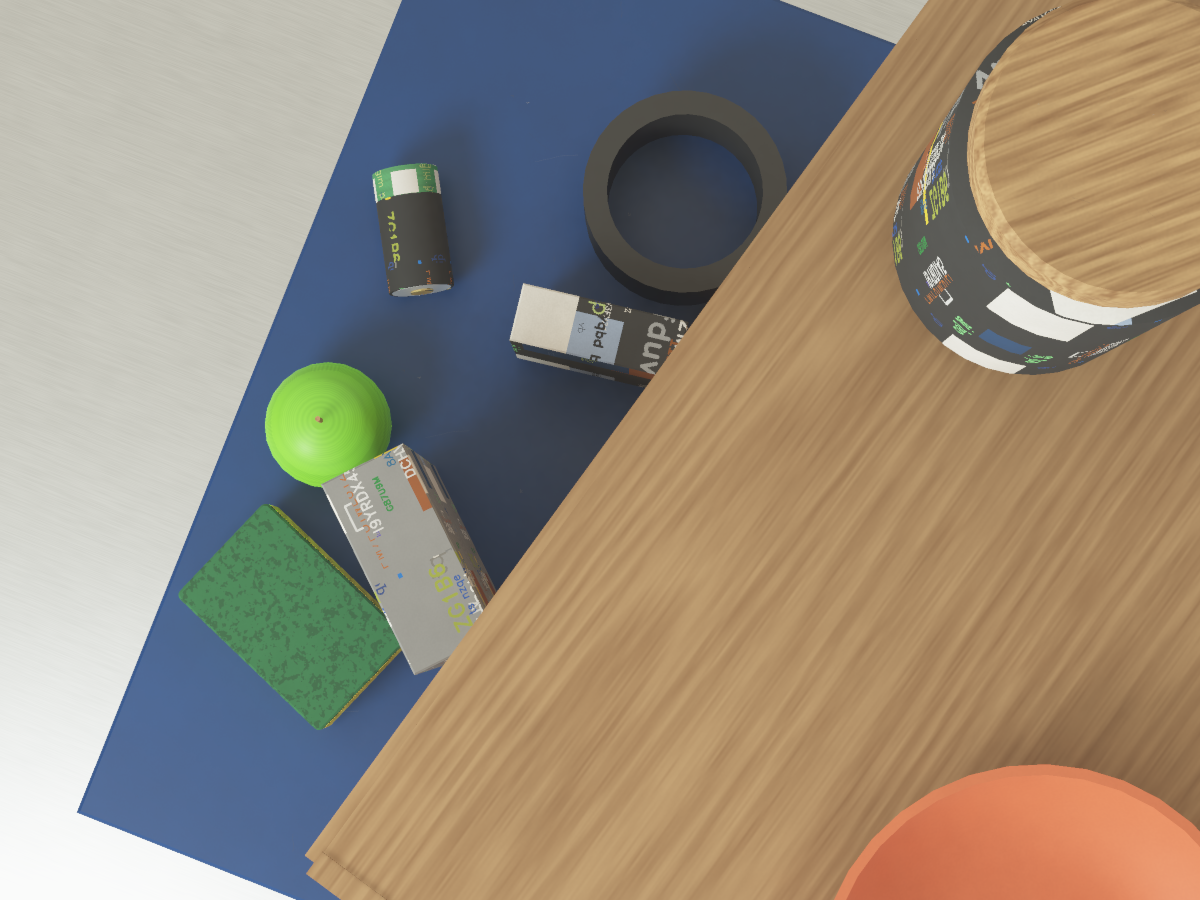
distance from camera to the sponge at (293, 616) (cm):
108.3
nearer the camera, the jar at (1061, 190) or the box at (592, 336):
jar
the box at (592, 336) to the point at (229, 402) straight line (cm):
83.0
